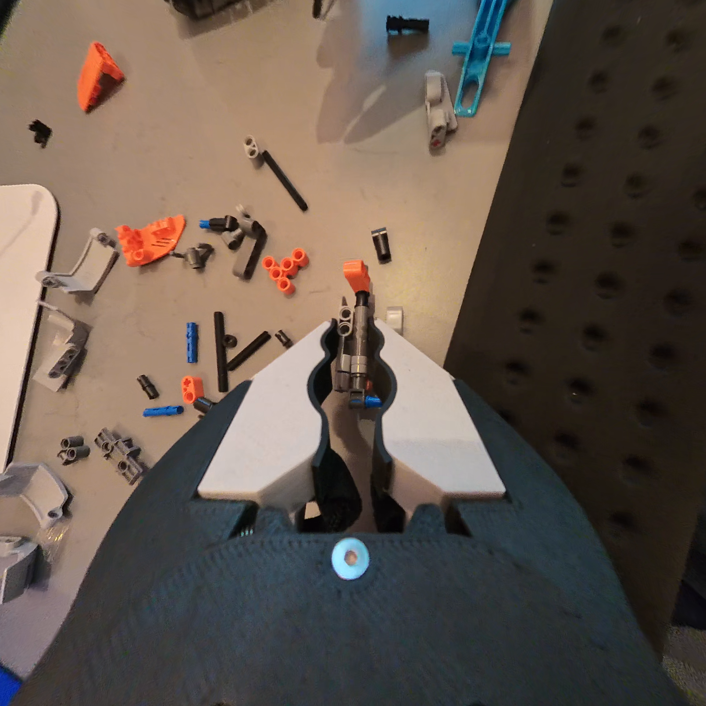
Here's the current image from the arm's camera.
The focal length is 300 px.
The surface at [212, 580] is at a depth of 4.7 cm.
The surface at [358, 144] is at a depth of 17.1 cm.
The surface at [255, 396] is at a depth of 8.8 cm.
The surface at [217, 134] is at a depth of 19.2 cm.
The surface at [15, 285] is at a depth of 20.9 cm.
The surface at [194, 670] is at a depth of 3.8 cm.
